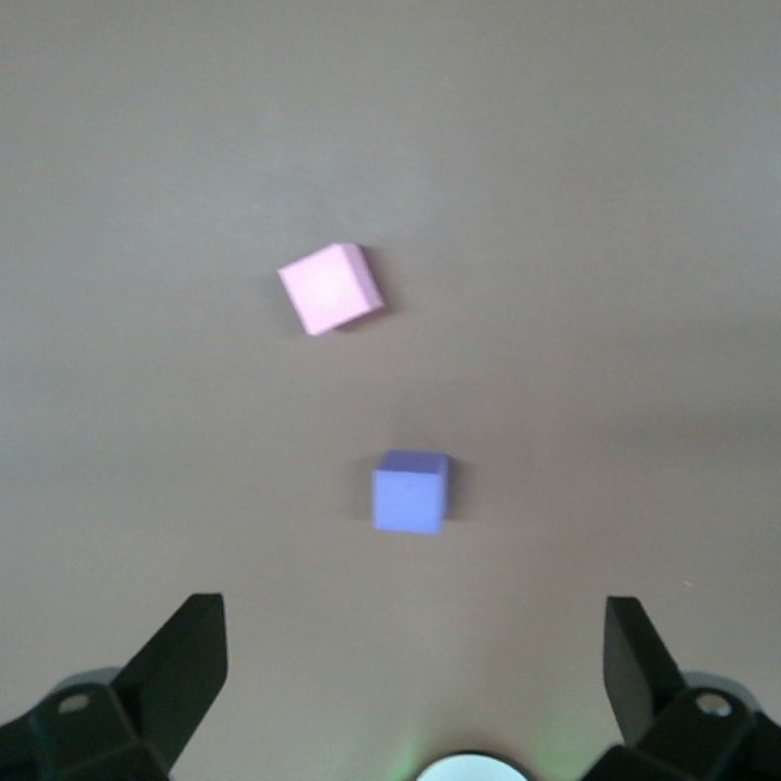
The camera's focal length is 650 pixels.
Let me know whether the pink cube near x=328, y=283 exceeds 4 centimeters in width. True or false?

true

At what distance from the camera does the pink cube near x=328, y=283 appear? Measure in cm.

56.8

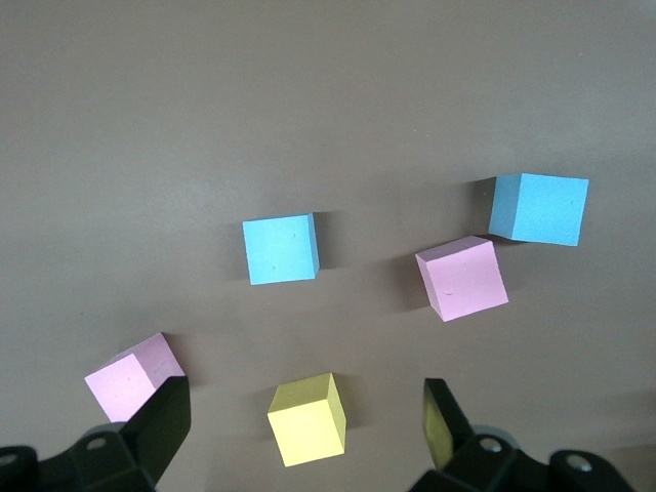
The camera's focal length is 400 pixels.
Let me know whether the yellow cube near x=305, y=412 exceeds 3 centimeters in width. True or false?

true

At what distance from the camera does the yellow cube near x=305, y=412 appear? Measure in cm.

38.5

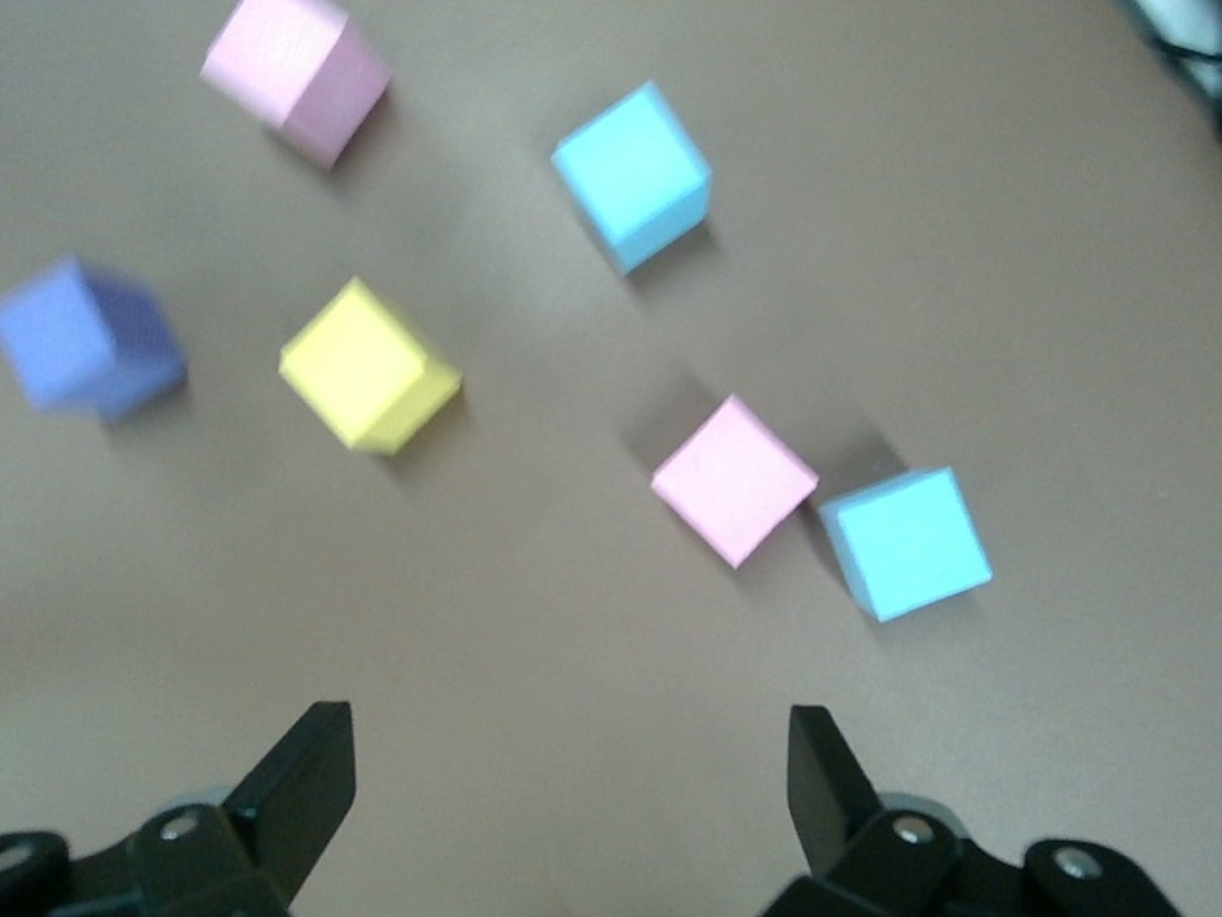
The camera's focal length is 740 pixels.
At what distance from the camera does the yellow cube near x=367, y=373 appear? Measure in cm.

39.8

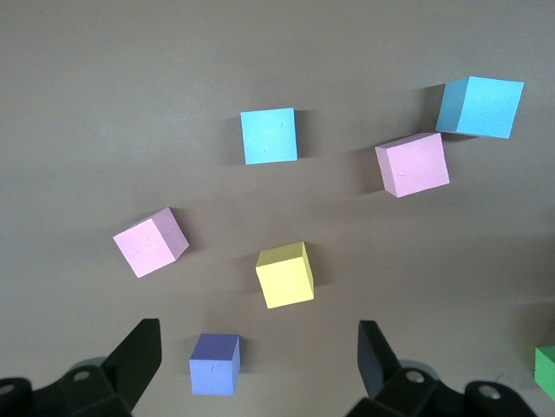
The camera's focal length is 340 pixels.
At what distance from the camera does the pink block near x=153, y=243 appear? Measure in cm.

42.8

